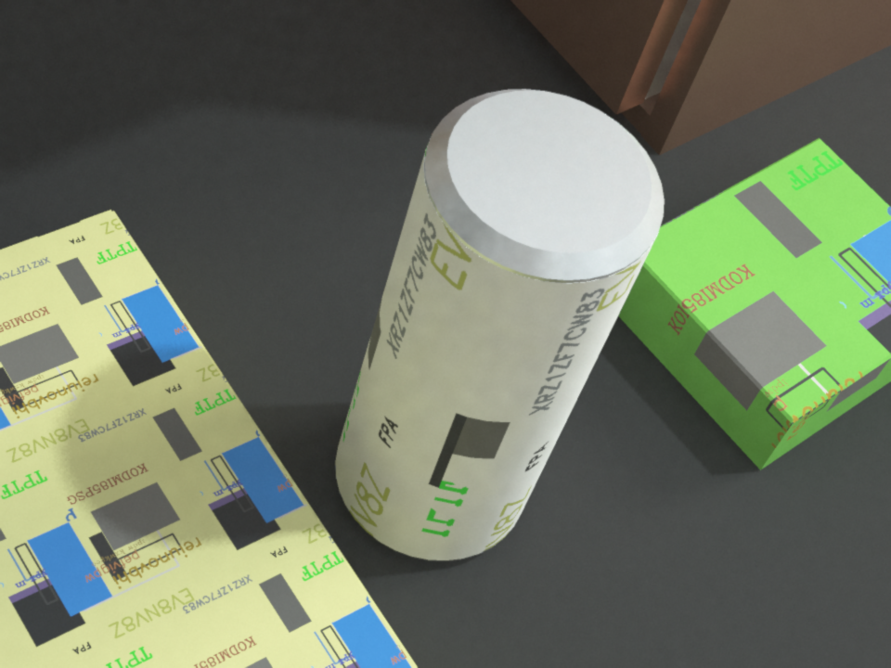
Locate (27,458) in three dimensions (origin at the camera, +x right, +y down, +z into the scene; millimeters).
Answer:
(-102, 30, 419)

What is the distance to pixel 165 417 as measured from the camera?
43.4 cm

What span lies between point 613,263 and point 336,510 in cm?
13.7

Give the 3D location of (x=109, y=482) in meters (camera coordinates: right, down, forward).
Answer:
(-0.082, 0.036, 0.420)

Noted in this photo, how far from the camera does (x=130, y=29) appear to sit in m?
0.55

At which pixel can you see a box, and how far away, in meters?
(773,301), 0.502 meters

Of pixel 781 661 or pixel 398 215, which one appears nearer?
pixel 781 661

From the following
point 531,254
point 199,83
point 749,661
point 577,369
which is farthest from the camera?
point 199,83

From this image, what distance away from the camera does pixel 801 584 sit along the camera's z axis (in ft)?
1.57

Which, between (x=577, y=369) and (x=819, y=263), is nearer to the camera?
(x=577, y=369)

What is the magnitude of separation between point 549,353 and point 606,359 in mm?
135

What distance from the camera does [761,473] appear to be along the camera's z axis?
49.9cm

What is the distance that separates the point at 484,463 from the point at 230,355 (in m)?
0.10

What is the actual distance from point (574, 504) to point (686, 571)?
0.04 m

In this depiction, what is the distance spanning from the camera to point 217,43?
0.55 m

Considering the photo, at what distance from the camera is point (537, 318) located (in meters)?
0.37

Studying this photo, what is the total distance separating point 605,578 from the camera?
46.8 cm

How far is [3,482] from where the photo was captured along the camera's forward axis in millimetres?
414
